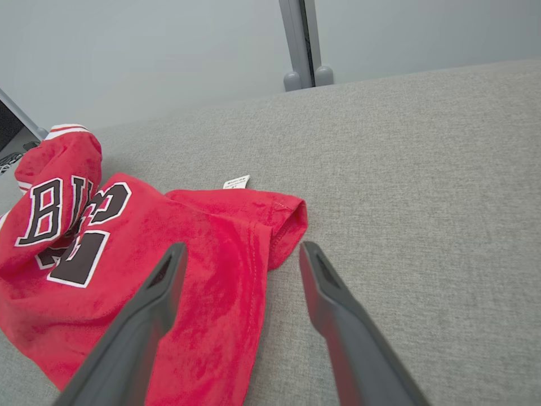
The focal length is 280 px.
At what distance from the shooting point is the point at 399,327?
15.2 cm

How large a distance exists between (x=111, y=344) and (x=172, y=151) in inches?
11.77

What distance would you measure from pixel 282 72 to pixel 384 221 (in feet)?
1.871

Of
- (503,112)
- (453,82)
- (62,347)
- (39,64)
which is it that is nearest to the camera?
(62,347)

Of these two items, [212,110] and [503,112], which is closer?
[503,112]

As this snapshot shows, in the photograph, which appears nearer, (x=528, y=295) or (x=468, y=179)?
(x=528, y=295)

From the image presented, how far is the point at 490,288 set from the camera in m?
0.154

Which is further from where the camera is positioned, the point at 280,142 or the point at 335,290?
the point at 280,142

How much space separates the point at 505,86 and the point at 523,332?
22.9 cm

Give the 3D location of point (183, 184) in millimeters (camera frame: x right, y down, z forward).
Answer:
(-88, -19, 275)

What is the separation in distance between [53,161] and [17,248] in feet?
0.302

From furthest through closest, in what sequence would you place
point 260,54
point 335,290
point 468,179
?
point 260,54 → point 468,179 → point 335,290

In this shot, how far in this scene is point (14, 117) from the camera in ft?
4.674

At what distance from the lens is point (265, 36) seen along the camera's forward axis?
602 millimetres

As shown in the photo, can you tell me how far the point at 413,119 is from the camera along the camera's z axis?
0.259 m

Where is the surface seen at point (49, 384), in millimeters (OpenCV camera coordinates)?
(-160, 133, 179)

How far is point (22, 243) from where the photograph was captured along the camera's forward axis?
0.593ft

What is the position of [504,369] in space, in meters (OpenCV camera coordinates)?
(0.105, 0.075, 0.132)

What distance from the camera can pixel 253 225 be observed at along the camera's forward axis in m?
0.178

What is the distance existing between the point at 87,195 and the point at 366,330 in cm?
25.0

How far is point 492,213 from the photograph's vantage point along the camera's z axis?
0.590 ft

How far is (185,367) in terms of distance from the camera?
15.4 centimetres

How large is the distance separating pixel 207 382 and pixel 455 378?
0.400ft
